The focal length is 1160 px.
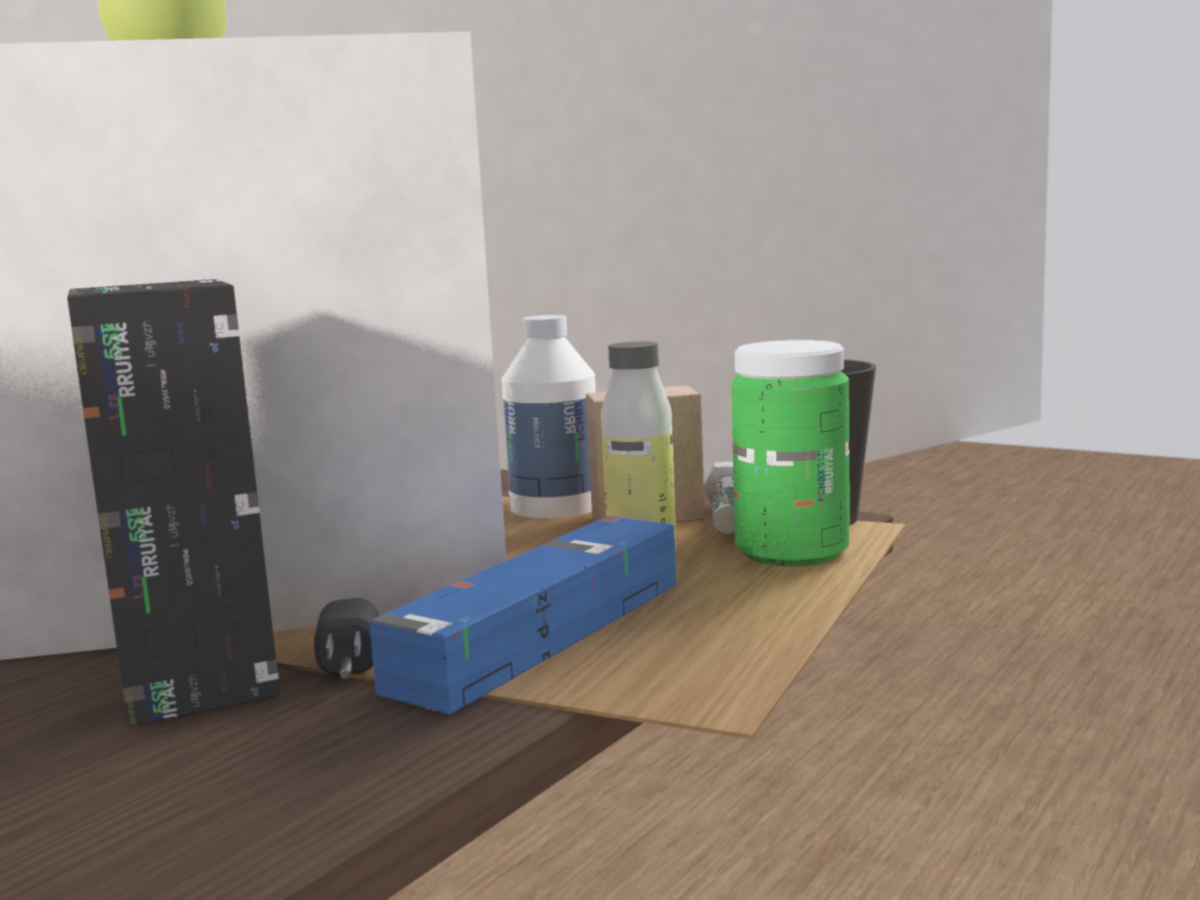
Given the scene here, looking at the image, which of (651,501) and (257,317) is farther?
(651,501)

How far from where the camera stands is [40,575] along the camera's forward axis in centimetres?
59.5

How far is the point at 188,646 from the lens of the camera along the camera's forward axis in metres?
0.514

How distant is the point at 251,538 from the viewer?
1.698 feet

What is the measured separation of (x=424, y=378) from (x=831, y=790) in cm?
180.7

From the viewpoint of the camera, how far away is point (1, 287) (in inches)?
22.26

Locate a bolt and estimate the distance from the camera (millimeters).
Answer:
(721, 495), 762 millimeters

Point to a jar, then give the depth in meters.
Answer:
(791, 452), 0.666 meters

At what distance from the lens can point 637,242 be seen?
4.016 meters

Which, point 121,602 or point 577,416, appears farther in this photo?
point 577,416

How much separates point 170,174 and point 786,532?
1.254 feet

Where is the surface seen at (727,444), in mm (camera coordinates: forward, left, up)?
(4391, -481, 21)

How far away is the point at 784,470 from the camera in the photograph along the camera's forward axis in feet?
2.193

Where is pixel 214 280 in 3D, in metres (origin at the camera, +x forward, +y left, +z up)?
(0.540, 0.179, 0.079)

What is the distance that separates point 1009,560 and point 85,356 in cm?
336.3

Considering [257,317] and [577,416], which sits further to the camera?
[577,416]

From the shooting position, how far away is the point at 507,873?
197.6 cm

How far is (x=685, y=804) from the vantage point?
2.173m

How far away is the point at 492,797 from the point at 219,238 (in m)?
0.306
